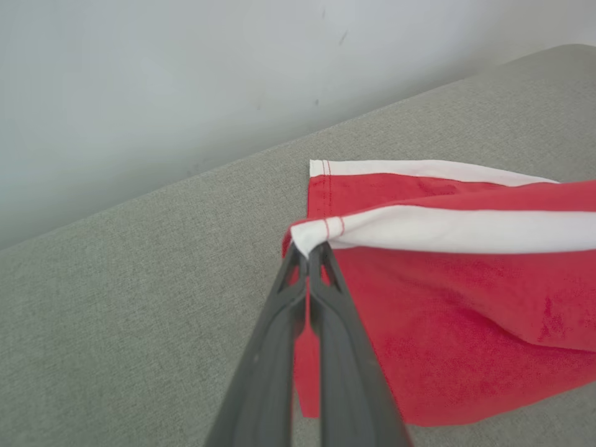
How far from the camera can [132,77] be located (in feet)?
0.857

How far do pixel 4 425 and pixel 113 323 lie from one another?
7.5cm

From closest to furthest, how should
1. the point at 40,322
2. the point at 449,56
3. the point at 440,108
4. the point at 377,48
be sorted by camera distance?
the point at 40,322 < the point at 440,108 < the point at 377,48 < the point at 449,56

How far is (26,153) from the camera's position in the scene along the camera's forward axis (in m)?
0.275

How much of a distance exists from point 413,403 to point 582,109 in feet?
1.164

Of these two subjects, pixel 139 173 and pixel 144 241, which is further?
pixel 139 173

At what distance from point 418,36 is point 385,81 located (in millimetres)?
64

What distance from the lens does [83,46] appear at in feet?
0.740

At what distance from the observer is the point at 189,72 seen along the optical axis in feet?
0.915

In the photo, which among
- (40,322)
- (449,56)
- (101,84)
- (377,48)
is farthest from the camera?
(449,56)

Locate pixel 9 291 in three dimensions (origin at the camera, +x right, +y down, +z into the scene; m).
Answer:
(-0.198, 0.047, 0.205)

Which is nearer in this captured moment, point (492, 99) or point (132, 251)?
point (132, 251)

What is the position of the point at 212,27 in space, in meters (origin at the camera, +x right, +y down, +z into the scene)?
(-0.074, -0.169, 0.255)

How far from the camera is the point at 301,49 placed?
0.310 m

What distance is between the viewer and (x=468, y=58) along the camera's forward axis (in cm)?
43.6

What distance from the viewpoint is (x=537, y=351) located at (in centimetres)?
19.1

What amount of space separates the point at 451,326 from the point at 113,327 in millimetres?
216

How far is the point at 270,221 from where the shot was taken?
228 mm

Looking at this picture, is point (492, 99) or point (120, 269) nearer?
point (120, 269)

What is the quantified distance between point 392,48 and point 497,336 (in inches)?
13.16

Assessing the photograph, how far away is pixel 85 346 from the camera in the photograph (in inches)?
7.25

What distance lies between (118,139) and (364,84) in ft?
0.985

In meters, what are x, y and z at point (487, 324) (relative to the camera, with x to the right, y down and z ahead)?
(0.126, 0.068, 0.200)
